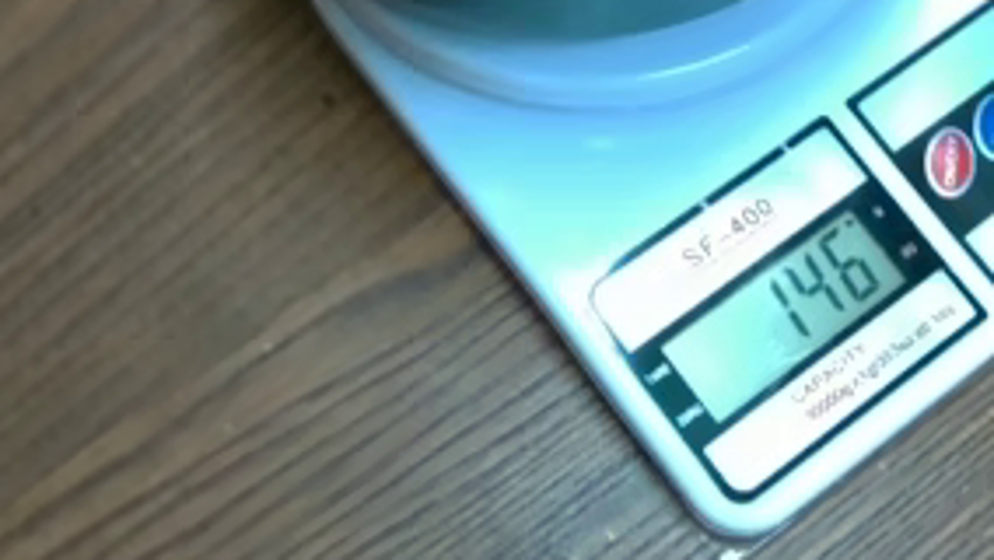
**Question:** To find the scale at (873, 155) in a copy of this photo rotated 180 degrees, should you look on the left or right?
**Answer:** Left

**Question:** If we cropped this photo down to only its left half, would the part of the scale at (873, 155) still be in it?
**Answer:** No

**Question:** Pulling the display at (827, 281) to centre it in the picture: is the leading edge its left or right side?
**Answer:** Left

